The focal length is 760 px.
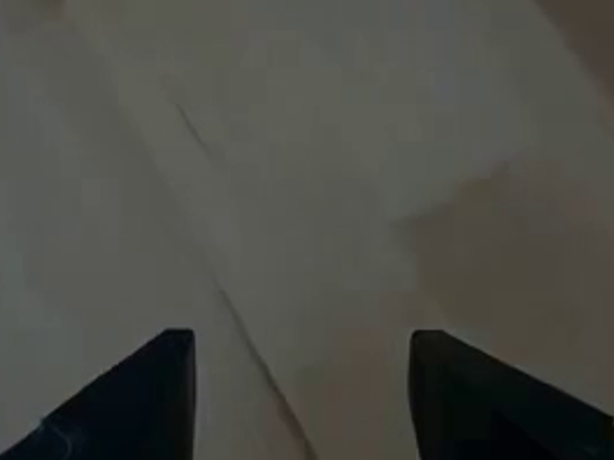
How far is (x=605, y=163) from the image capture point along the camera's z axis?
20.4 cm

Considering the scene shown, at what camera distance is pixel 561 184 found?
20.4cm

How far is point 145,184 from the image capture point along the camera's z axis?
8.11 inches

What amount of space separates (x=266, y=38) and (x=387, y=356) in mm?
94

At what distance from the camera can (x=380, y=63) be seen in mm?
210

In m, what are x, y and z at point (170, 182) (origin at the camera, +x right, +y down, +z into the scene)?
(-0.038, -0.013, 0.206)

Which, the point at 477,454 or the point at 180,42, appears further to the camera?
the point at 180,42

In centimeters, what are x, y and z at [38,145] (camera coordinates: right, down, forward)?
(-7.7, -2.4, 20.9)

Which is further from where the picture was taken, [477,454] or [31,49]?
[31,49]

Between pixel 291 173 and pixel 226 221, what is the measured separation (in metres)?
0.022

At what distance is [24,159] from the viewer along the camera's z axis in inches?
8.20

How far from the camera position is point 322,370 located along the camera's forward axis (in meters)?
0.197

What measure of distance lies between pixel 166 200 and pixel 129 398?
0.131 m

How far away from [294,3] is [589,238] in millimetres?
102

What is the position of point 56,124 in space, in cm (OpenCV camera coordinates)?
(-7.2, -3.0, 21.0)

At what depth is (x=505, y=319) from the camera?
19.8cm

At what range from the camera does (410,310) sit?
199 millimetres

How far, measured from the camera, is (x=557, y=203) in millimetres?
203

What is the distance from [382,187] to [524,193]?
37mm

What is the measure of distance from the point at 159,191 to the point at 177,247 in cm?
1.7

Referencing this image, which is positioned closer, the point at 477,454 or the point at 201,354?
the point at 477,454
